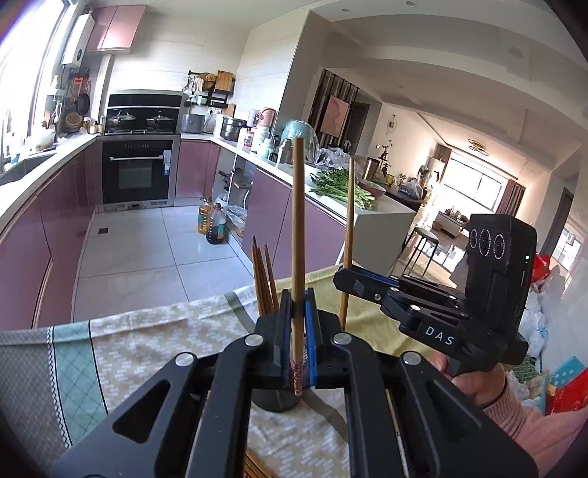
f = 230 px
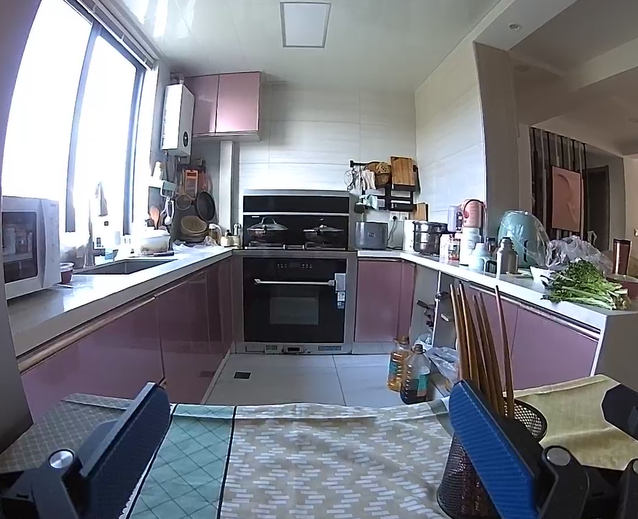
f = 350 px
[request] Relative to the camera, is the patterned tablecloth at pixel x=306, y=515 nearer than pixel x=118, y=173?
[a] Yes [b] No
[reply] [a] Yes
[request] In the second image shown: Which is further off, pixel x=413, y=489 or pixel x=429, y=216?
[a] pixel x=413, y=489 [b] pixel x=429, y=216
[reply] [b] pixel x=429, y=216
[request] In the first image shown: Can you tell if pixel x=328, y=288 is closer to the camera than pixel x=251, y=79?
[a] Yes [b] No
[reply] [a] Yes
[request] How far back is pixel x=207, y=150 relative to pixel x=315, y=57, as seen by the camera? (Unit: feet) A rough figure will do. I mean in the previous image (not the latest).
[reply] 2 ft
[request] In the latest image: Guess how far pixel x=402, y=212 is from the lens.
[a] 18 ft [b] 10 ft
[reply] [b] 10 ft
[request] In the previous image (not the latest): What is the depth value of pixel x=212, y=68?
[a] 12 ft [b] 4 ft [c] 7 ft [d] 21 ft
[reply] [c] 7 ft
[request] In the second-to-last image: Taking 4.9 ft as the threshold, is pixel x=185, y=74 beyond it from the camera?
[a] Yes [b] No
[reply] [a] Yes
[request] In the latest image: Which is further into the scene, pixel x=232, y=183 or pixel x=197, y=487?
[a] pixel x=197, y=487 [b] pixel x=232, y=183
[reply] [b] pixel x=232, y=183
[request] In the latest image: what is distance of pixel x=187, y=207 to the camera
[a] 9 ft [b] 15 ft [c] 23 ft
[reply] [a] 9 ft
